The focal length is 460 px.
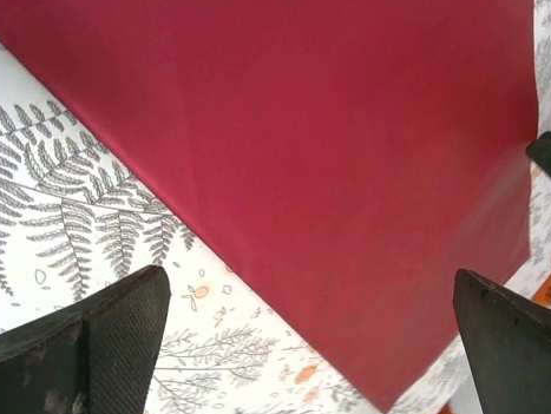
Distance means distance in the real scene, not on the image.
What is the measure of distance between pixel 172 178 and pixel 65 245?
5.5cm

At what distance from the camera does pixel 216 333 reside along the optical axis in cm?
29.4

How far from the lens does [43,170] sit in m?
0.186

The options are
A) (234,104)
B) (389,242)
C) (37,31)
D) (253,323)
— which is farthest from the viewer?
(389,242)

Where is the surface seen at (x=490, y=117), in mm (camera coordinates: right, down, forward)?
(164, -69, 344)

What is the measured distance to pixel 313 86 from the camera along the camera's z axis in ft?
0.783

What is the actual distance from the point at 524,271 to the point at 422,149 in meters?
0.381

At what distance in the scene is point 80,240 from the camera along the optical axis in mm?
209

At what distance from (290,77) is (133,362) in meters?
0.155

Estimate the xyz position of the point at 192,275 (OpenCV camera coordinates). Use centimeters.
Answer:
(-4.5, 3.8, 25.8)

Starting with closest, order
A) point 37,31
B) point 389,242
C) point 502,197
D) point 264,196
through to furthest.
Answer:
point 37,31, point 264,196, point 389,242, point 502,197

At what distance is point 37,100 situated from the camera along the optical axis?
17.3cm

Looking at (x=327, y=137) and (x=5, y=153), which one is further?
(x=327, y=137)

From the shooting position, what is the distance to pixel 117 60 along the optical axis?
0.590 feet

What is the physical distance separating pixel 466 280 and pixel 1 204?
0.171 meters

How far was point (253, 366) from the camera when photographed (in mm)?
335

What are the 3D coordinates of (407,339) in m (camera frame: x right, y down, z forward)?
(0.135, 0.135, 0.462)

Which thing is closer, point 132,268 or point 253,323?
point 132,268

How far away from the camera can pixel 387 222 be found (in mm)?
337

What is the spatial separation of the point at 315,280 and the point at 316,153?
3.99 inches

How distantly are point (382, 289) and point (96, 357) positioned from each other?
31.2 cm

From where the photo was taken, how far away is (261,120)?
0.758 feet

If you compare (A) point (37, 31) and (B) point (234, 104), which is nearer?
(A) point (37, 31)
